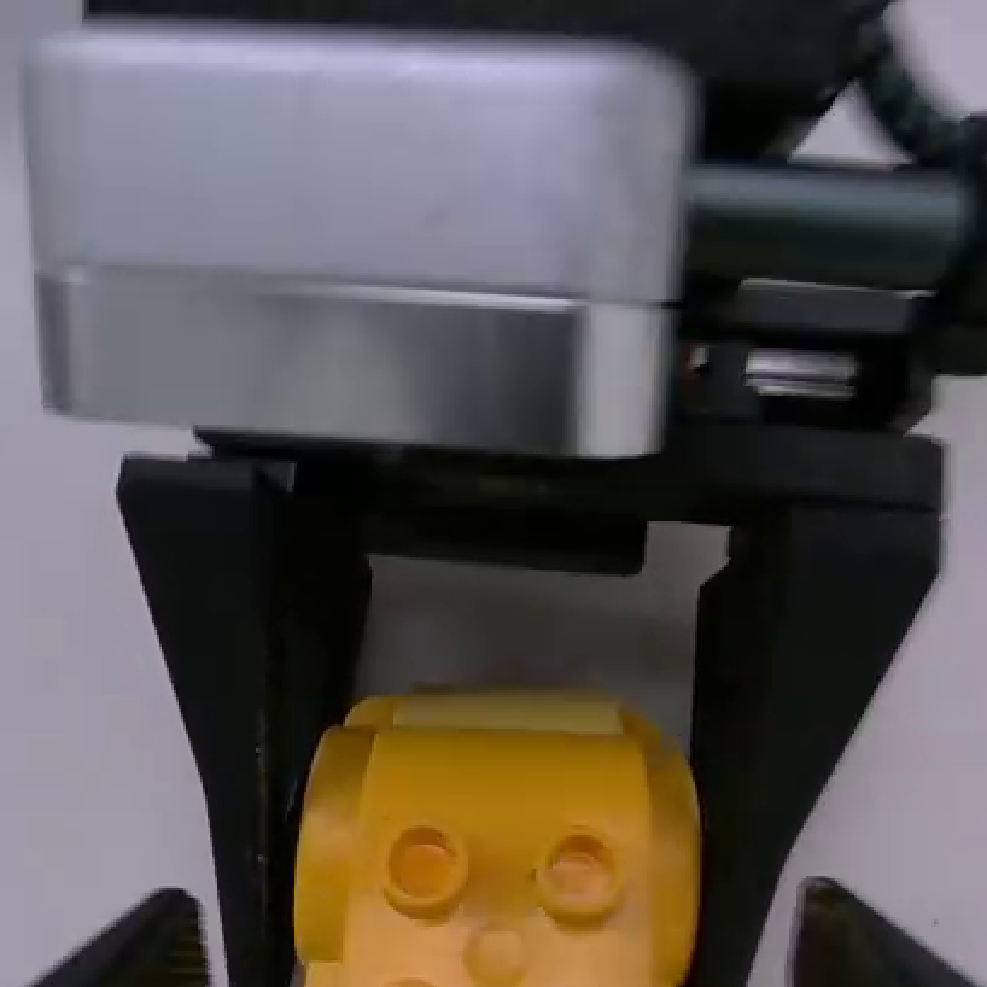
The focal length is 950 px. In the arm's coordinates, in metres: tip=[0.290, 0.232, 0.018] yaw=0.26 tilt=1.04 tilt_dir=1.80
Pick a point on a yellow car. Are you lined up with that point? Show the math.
Yellow car: at (498, 956)
Spot straight below the gripper: (497, 937)
Error right in the image ≈ -0.001 m
Error up in the image ≈ -0.002 m
Image right, in the arm's axes = (cos(yaw), sin(yaw)) = (cos(0.26), sin(0.26)) = (0.966, 0.257)
Image up, in the arm's axes = (-sin(yaw), cos(yaw)) = (-0.257, 0.966)
Move = error right · image right + error up · image up = -0.001 · (0.966, 0.257) + (-0.002) · (-0.257, 0.966) = (0.000, -0.002) m
New position = tip + move = (0.290, 0.232) + (0.000, -0.002) = (0.290, 0.230) m
Length of the move = √(0.000² + (-0.002)²) = 0.002 m
Lined up (within 0.02 m)? 0.002 < 0.02, so yes
